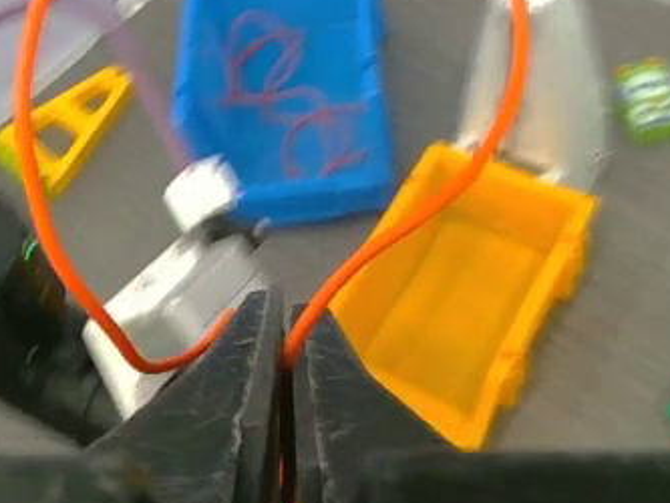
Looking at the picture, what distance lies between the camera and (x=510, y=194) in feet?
1.952

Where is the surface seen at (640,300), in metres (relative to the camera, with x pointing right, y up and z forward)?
(0.209, -0.033, 0.607)

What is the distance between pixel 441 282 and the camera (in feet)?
2.091

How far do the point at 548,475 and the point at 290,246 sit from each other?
0.645 metres

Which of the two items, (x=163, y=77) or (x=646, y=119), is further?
(x=163, y=77)

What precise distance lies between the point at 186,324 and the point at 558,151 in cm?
36.2

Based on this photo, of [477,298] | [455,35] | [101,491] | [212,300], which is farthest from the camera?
[455,35]

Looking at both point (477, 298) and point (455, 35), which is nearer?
point (477, 298)

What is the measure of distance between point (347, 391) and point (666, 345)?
537 millimetres

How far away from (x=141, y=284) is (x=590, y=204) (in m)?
0.351

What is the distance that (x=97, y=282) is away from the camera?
2.275ft

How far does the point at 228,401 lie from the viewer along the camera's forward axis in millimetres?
98

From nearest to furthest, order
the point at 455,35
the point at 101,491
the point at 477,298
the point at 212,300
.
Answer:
the point at 101,491 < the point at 212,300 < the point at 477,298 < the point at 455,35

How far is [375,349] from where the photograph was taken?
0.620 meters

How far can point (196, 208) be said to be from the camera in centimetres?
31.0

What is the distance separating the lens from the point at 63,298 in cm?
35.5

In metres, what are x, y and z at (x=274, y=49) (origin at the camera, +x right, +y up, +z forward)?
(-0.055, 0.182, 0.772)

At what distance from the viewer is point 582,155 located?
24.43 inches

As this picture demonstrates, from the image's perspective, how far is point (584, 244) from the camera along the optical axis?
566 millimetres

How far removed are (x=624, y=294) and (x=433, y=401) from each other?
0.155 metres

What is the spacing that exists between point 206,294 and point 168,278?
0.046ft

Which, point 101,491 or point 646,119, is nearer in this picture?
point 101,491

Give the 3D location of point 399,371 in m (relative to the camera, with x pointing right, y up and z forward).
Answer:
(0.044, -0.082, 0.609)
